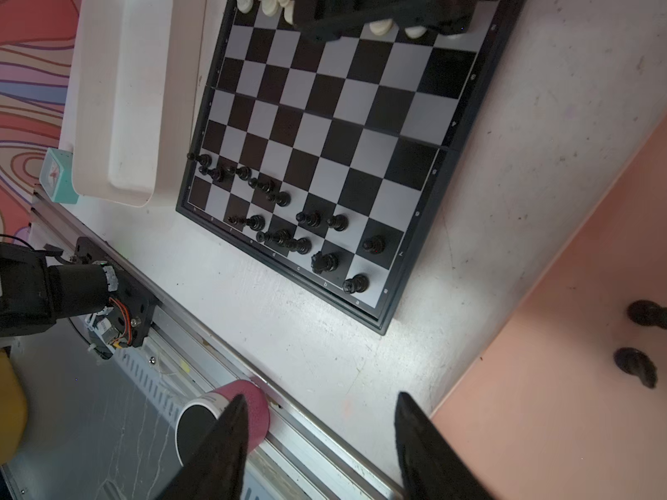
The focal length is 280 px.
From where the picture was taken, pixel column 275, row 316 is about 26.7 cm away.
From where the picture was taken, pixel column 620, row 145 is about 16.6 cm away.
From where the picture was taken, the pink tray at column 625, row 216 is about 16.4 cm away.
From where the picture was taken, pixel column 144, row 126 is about 34.8 cm away.
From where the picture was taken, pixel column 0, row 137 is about 44.2 cm away.
